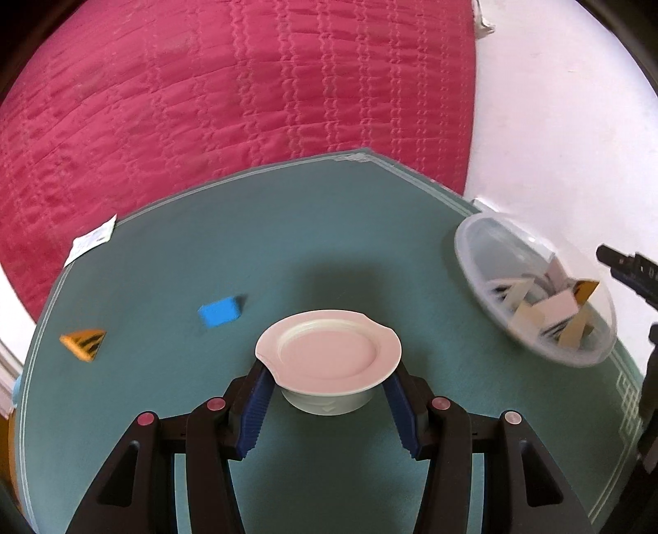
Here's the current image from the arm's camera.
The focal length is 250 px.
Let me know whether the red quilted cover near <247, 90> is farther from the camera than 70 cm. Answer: no
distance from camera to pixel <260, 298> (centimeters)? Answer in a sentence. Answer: The estimated depth of pixel <260, 298> from the camera is 23 cm.
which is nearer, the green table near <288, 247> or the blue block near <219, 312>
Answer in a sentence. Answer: Of the green table near <288, 247> and the blue block near <219, 312>, the camera is closer to the blue block.
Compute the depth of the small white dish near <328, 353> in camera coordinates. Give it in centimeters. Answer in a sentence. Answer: The z-distance from the camera to the small white dish near <328, 353> is 11 cm.
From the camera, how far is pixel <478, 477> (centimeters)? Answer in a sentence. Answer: The range from the camera to pixel <478, 477> is 11 cm.
